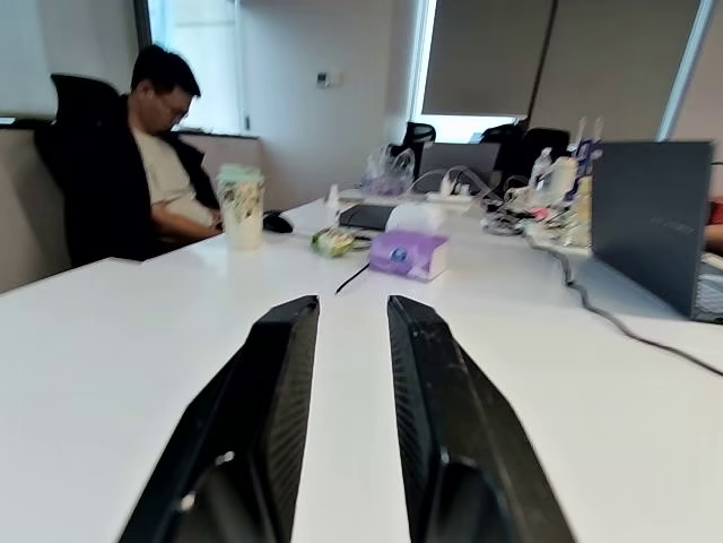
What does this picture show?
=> A black two-fingered gripper points across a white table with a tissue pack, a cup, a laptop and other clutter, while a man sits at the left looking down.
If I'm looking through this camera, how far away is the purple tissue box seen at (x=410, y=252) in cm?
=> about 57.4 centimeters
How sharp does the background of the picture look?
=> Slightly blurry
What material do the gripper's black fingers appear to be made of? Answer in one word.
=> Plastic
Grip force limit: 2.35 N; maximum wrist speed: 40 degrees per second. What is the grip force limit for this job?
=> The grip force limit is 2.35 N.
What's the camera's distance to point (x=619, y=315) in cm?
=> about 47.6 centimeters
